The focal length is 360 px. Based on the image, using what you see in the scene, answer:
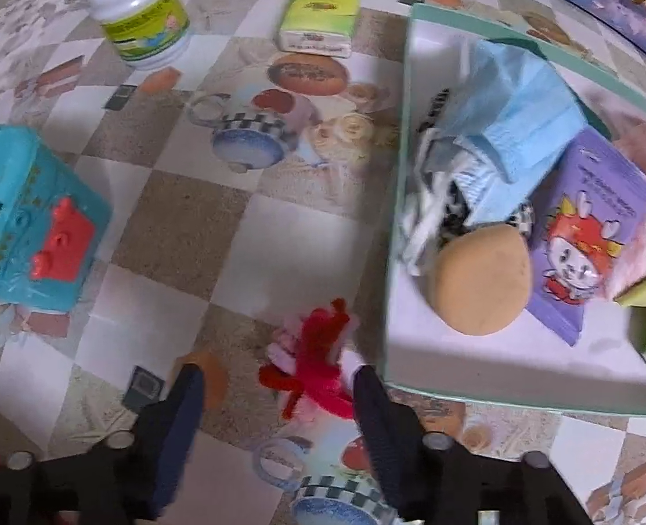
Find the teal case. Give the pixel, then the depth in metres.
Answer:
[7, 223], 0.099 metres

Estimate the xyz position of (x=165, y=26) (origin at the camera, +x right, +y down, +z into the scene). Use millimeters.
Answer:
(-98, -161, 183)

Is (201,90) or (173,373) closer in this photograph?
(173,373)

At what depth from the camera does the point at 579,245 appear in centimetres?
14.0

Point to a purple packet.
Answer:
(587, 234)

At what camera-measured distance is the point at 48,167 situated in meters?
0.12

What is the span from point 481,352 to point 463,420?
3.4 centimetres

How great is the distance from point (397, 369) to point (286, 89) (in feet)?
0.56

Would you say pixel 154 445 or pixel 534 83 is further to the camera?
pixel 534 83

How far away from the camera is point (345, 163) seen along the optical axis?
187 mm

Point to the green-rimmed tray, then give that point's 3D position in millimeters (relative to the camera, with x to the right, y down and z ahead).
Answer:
(404, 194), at (37, -30, 155)

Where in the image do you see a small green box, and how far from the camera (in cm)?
(318, 17), 19.1 cm

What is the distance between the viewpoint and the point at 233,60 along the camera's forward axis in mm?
212

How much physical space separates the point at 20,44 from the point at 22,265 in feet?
1.24

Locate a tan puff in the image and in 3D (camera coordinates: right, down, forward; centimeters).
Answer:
(483,278), at (6.7, 0.6, 13.8)

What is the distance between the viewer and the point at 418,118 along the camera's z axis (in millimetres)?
191

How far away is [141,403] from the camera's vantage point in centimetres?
15.3

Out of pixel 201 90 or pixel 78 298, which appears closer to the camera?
pixel 78 298

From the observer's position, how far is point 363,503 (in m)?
0.14

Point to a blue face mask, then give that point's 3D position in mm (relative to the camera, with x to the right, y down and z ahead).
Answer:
(518, 113), at (80, -59, 119)

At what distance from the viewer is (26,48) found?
0.802ft

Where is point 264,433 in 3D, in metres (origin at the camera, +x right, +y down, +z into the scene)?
(-0.025, 0.079, 0.150)

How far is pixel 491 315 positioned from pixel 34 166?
204 millimetres
